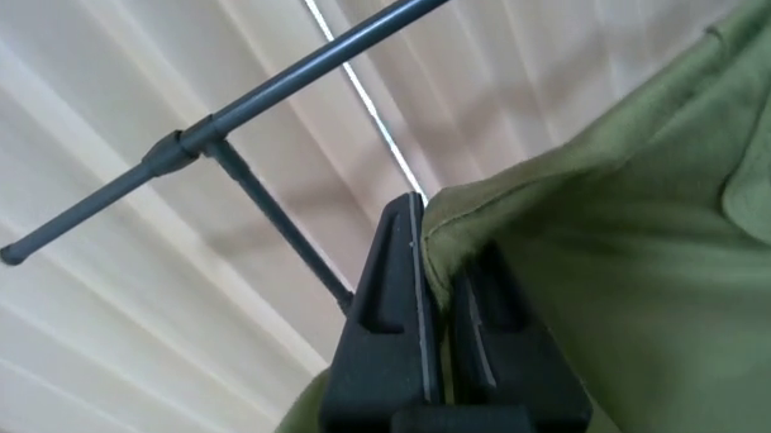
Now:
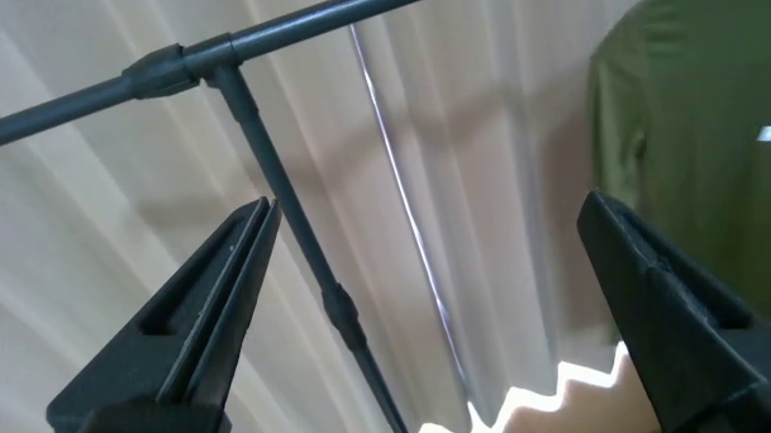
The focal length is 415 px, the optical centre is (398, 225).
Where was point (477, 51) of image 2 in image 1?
[465, 58]
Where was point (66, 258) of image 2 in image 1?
[169, 283]
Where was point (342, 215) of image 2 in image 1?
[372, 223]
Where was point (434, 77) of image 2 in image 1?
[429, 91]
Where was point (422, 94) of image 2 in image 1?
[420, 108]
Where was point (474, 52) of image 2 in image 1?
[462, 60]
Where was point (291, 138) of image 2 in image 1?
[315, 166]
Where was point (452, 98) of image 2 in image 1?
[450, 105]
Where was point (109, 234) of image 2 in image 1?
[194, 262]
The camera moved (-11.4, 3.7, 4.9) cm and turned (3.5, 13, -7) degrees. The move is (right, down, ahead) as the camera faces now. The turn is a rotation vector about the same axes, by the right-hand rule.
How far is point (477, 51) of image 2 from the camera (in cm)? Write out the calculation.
Same point in image 1: (465, 58)
Lens distortion: small
With the camera's turn undone = (465, 58) rotated by (-3.5, -13, 7) degrees = (388, 92)
Disparity in x = 388 − 477 = -89 px
Pixels from centre = 388 − 398 = -10 px
Depth = (focal length × move right − pixels from centre × move ahead) / disparity = (415 × (-11.4) − (-10) × 4.9) / (-89) = (-4731 − (-49)) / (-89) = -4682 / (-89) = 52.6 cm
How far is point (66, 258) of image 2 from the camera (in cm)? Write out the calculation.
Same point in image 1: (169, 283)
Lens distortion: small
With the camera's turn undone = (169, 283) rotated by (-3.5, -13, 7) degrees = (14, 282)
Disparity in x = 14 − 66 = -52 px
Pixels from centre = 14 − 398 = -384 px
Depth = (focal length × move right − pixels from centre × move ahead) / disparity = (415 × (-11.4) − (-384) × 4.9) / (-52) = (-4731 − (-1881.6)) / (-52) = -2849.4 / (-52) = 54.8 cm
